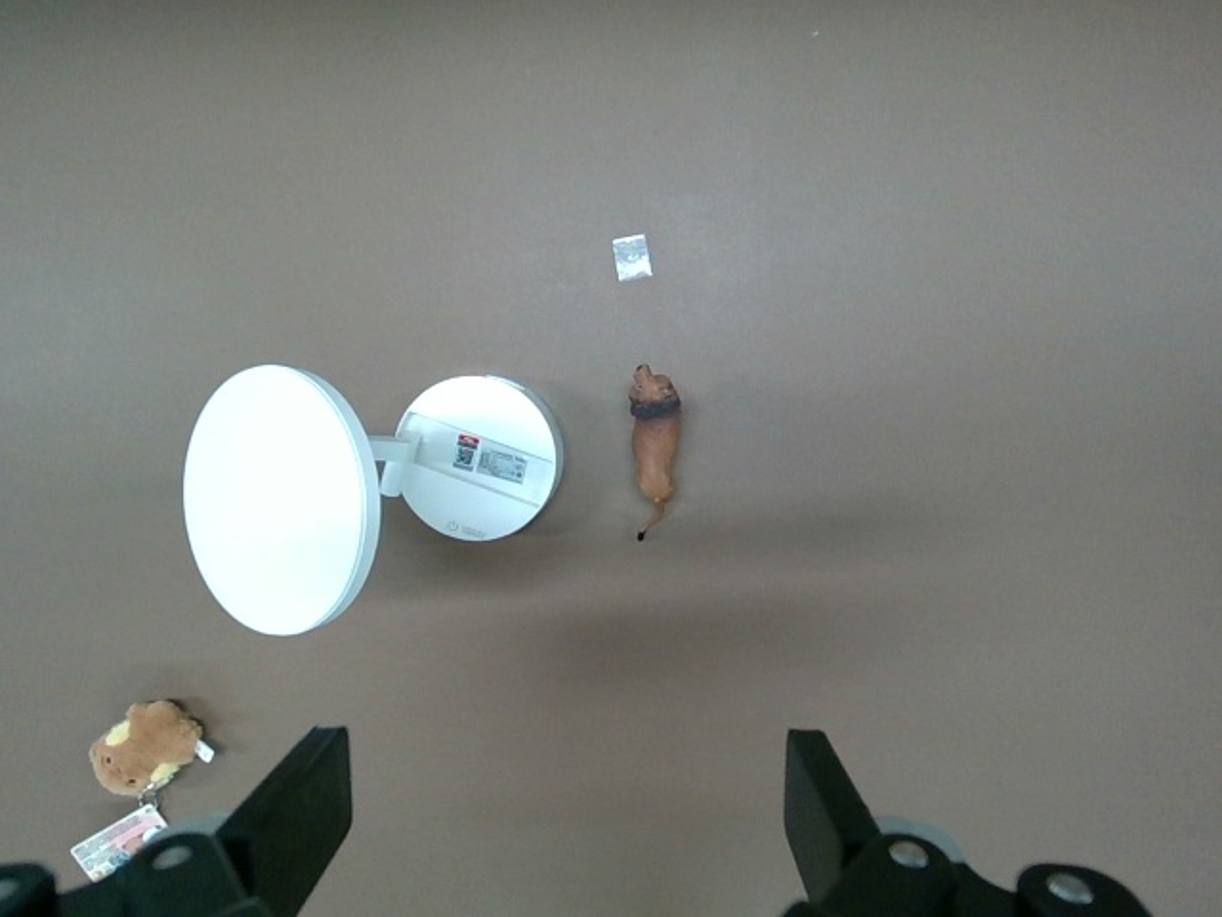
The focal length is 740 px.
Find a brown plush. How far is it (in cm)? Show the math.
Position in the image: (142, 753)
Edges: (106, 788), (184, 710)
Apparent size = √((184 − 106)² + (788 − 710)²) = 110 px
Actual size ≈ 8.1 cm
Depth = focal length × actual size ÷ apparent size = 740 × 8.1 ÷ 110 = 54.5 cm
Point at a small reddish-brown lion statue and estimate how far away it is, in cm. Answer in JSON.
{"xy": [655, 405], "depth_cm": 47.3}
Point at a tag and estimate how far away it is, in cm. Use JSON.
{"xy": [104, 851], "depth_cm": 61.9}
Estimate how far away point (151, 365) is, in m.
0.564
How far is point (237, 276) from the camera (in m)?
0.549
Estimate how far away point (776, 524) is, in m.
0.543
